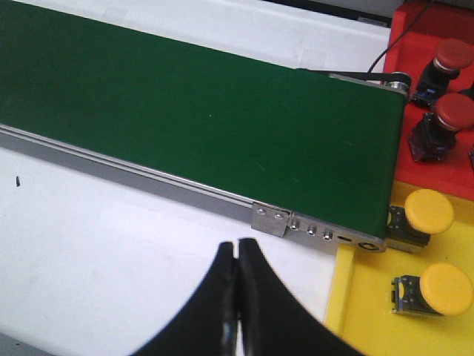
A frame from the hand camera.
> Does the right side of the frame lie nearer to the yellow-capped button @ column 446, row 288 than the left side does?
yes
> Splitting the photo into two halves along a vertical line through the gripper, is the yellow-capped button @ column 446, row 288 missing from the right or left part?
left
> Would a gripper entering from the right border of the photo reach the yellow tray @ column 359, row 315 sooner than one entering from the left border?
yes
